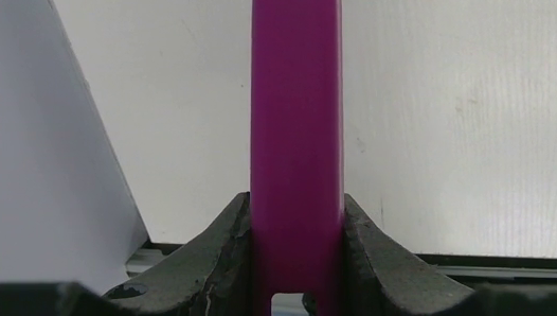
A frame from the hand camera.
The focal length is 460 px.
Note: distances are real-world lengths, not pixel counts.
distance from pixel (113, 87) to pixel (463, 12) ... 297 mm
camera range to pixel (302, 88) ... 108 mm
camera depth of pixel (91, 194) ... 498 mm
distance from camera to pixel (532, 182) ... 340 mm
depth gap pixel (113, 87) vs pixel (463, 12) ... 124 mm
